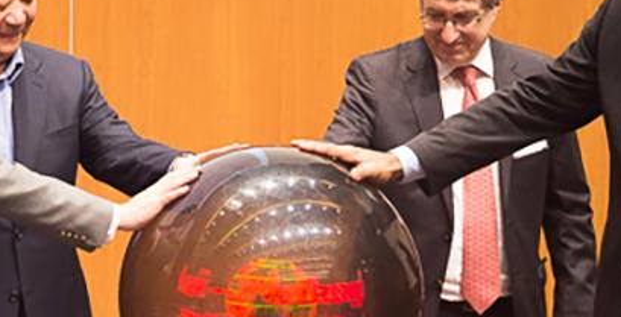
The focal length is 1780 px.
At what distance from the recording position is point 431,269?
12.6 ft

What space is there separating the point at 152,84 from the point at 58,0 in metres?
0.38

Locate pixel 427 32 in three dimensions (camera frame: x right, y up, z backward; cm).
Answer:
(26, 28, -398)

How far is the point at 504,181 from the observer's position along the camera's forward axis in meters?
3.96

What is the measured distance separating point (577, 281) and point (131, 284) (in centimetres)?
158

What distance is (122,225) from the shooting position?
9.70ft

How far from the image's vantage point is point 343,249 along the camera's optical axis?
104 inches

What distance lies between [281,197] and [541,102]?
3.15 feet

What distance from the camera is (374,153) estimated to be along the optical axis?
3307 millimetres

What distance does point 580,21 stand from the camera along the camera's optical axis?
591cm

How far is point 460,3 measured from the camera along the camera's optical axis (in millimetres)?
3895

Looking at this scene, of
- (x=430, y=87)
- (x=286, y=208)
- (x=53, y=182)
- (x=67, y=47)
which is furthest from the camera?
(x=67, y=47)

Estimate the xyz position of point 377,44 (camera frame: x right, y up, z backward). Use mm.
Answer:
(213, 363, -5671)

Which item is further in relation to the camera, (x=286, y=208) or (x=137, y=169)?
(x=137, y=169)

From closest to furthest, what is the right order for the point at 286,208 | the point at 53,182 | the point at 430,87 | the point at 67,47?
the point at 286,208 → the point at 53,182 → the point at 430,87 → the point at 67,47

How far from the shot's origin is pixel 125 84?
5390 millimetres

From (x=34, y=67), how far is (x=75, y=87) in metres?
0.10

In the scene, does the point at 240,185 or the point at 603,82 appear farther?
the point at 603,82

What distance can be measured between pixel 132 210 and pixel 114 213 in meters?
0.18

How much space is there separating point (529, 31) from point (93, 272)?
165 cm

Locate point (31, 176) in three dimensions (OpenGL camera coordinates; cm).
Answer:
(-49, -3, -315)

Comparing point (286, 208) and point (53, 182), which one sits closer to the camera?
point (286, 208)

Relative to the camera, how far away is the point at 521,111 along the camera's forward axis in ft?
11.4
